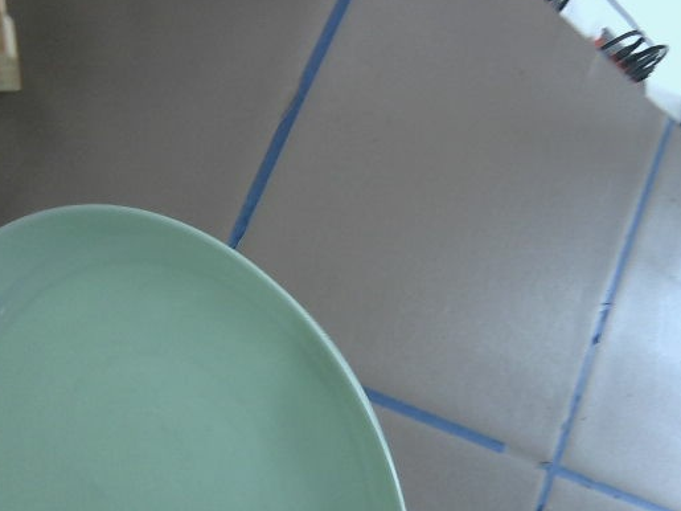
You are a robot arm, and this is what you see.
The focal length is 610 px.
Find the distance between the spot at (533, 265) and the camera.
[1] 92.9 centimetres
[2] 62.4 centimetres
2
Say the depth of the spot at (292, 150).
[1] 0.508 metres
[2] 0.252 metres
1
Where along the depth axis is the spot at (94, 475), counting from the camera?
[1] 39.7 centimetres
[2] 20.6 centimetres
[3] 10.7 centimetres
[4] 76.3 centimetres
2
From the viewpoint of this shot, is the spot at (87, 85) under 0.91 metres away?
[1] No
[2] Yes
2
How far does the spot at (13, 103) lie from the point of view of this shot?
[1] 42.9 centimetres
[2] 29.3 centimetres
1
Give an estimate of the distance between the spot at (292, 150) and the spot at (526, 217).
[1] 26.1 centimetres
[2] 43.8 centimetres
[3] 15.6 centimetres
1
